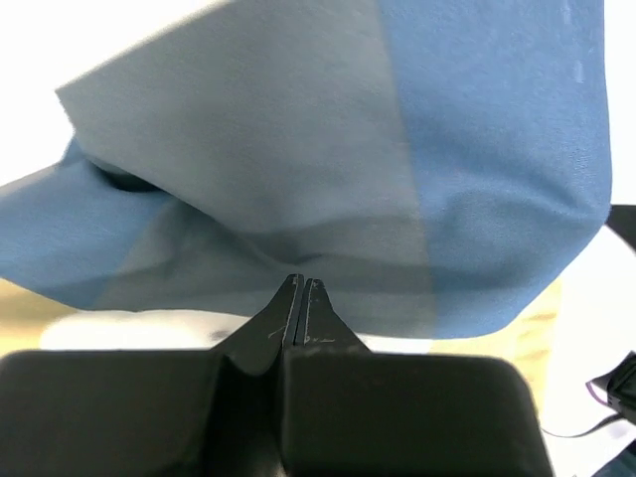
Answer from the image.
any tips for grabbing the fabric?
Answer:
Pinch it gently at an edge or fold and lift slowly so it doesn't slip or bunch up.
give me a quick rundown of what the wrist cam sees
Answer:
A piece of blue and grey fabric is draped or held in front of the camera, with folds on the left side. The black gripper is at the bottom of the frame. Behind it is a bright, washed-out white and tan background, with some dark items and a thin cable at the right edge.
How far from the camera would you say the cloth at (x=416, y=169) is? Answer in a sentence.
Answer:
Measured from the camera, the cloth at (x=416, y=169) is 7.0 inches away.
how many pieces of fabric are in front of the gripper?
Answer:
There appears to be one, with blue and grey sections.
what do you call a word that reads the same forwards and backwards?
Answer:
A palindrome
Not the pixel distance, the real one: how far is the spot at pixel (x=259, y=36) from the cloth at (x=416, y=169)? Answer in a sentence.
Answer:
The estimated distance from the cloth at (x=416, y=169) to the spot at pixel (x=259, y=36) is 3.5 inches.
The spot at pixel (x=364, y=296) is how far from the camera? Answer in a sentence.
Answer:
The camera is separated from the spot at pixel (x=364, y=296) by 7.7 inches.
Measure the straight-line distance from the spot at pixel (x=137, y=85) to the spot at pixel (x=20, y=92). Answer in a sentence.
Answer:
In the real scene, the spot at pixel (x=137, y=85) and the spot at pixel (x=20, y=92) are separated by 2.0 inches, point to point.
